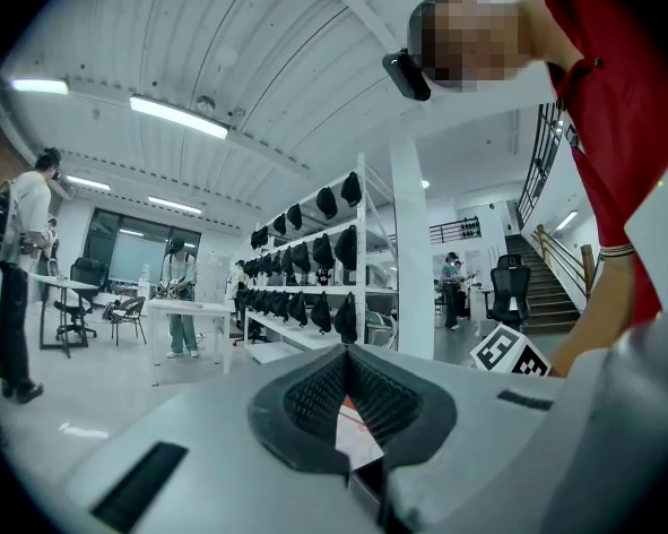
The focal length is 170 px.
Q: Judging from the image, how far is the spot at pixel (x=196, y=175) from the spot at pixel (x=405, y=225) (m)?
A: 3.741 m
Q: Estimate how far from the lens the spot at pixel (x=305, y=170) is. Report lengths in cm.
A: 255.4 cm
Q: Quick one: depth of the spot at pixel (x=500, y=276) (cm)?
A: 157.5 cm
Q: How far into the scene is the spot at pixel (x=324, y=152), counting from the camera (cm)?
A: 220.3 cm
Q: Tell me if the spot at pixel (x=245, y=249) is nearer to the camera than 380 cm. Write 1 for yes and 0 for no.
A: 0
